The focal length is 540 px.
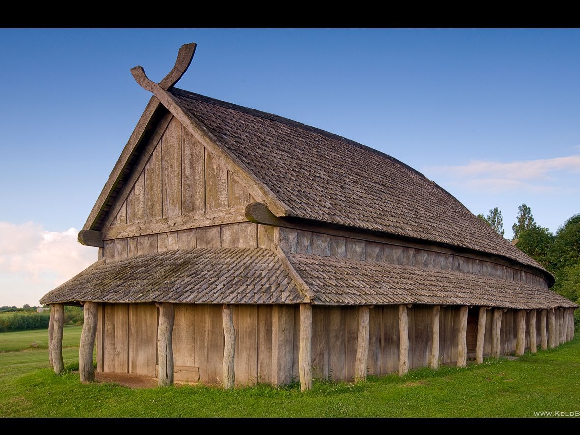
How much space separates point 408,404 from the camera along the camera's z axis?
11794mm

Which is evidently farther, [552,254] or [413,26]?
[552,254]

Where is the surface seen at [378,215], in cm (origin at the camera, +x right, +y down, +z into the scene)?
(293, -6, 1810)

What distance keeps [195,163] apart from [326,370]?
23.6ft

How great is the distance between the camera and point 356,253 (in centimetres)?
1682

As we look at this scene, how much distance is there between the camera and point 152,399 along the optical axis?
40.4 ft

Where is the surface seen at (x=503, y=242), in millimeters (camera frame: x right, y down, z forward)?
(11968, 1396, 30358)

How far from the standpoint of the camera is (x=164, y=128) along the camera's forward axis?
17660 mm

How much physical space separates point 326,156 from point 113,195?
314 inches

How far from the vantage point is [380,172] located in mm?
24006

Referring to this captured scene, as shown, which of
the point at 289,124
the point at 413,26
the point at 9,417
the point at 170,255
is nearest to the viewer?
the point at 413,26

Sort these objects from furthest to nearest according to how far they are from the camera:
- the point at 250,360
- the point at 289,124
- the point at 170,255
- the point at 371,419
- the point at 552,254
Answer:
the point at 552,254 → the point at 289,124 → the point at 170,255 → the point at 250,360 → the point at 371,419

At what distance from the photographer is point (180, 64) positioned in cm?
1626

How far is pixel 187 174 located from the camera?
55.1ft

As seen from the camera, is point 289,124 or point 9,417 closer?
point 9,417

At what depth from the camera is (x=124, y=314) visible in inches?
687

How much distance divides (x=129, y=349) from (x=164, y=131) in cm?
700

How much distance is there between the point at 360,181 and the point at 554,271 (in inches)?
2137

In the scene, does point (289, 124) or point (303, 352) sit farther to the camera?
point (289, 124)

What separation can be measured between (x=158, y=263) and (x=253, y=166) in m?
4.18

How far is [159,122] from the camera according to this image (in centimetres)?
1782

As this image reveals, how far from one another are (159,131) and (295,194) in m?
5.54

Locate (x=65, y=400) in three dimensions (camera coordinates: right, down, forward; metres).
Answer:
(-5.38, 4.39, 13.12)
